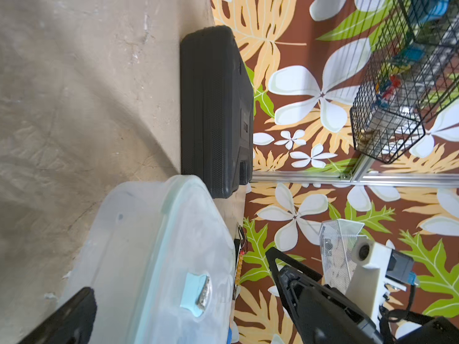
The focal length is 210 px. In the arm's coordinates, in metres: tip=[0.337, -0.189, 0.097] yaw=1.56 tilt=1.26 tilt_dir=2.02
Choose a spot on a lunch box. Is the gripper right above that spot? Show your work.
Lunch box: pixel (159, 257)
Where the gripper would land: (158, 291)
Error right in the image ≈ 0.002 m
Error up in the image ≈ 0.016 m
Image right, in the arm's axes = (cos(yaw), sin(yaw)) = (cos(1.56), sin(1.56)) = (0.011, 1.000)
Image up, in the arm's axes = (-sin(yaw), cos(yaw)) = (-1.000, 0.011)
Move = error right × image right + error up × image up = 0.002 × (0.011, 1.000) + 0.016 × (-1.000, 0.011) = (-0.016, 0.002) m
Goal = tip + move = (0.337, -0.189) + (-0.016, 0.002) = (0.321, -0.187) m
Length of the move = √((-0.016)² + 0.002²) = 0.016 m
Lined up (within 0.02 m)? 0.016 < 0.02, so yes
